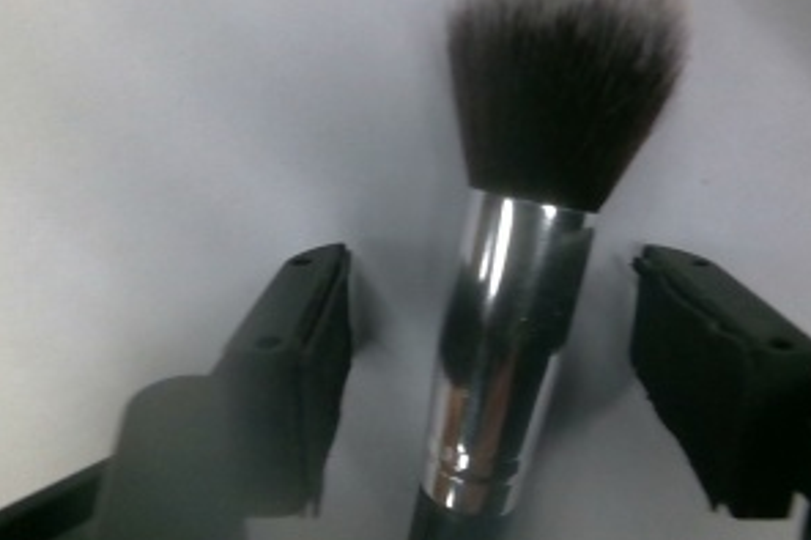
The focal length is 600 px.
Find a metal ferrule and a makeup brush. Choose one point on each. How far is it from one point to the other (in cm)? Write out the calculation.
Metal ferrule: at (527, 237), depth ≈ 8.9 cm
Makeup brush: at (568, 31), depth ≈ 7.7 cm
Difference in the image plane ≈ 2.7 cm
Depth difference = 8.9 - 7.7 = 1.2 cm
Total distance = √(difference in the image plane² + depth difference²) = √(2.7² + 1.2²) = 3.0 cm
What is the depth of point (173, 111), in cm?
10.5
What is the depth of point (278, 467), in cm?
6.8
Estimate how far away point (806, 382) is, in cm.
6.6
